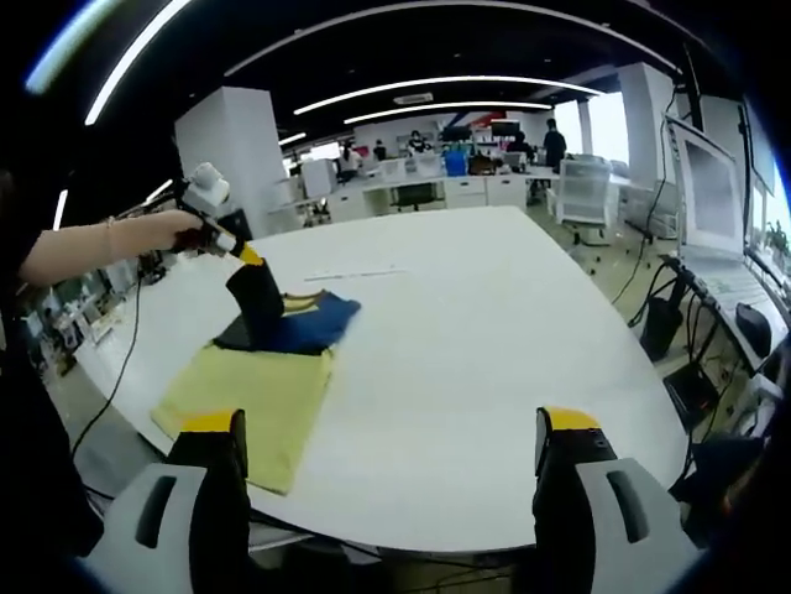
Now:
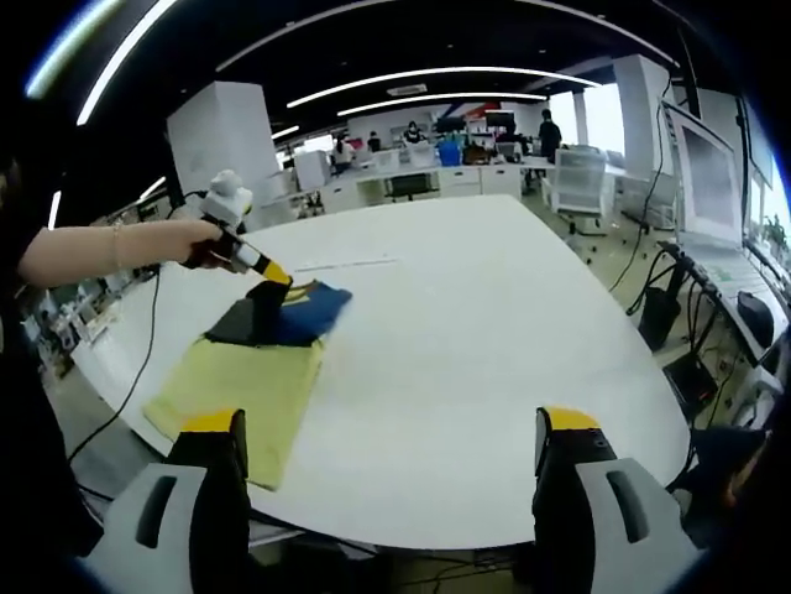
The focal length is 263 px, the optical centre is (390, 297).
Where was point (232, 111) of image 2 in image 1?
[240, 117]
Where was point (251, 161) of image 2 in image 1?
[257, 167]
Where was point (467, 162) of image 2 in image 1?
[473, 172]
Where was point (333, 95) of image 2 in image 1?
[340, 103]
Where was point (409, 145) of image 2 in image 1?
[415, 154]
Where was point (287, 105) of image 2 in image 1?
[294, 112]
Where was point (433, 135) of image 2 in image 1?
[439, 144]
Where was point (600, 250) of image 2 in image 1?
[603, 260]
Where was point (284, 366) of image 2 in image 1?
[294, 374]
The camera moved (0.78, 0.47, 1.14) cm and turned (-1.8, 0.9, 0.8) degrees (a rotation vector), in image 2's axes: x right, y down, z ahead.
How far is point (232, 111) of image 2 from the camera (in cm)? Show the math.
Same point in image 1: (240, 117)
Lens distortion: too large to triangulate
Depth by eye ≈ 216.1 cm
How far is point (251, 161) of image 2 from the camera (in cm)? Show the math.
Same point in image 1: (257, 167)
Lens distortion: too large to triangulate
Depth by eye ≈ 264.8 cm
